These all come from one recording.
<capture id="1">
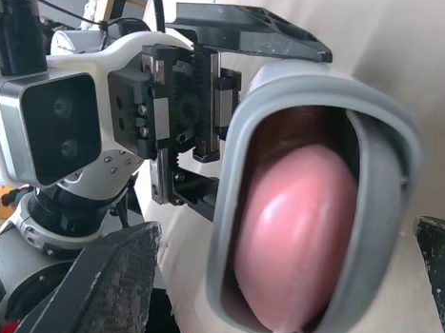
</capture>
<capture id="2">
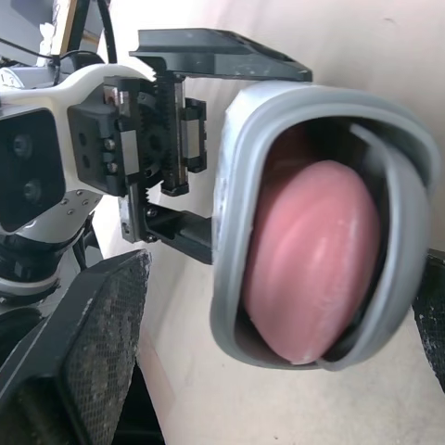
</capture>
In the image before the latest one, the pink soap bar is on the right.
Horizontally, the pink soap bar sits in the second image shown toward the right.
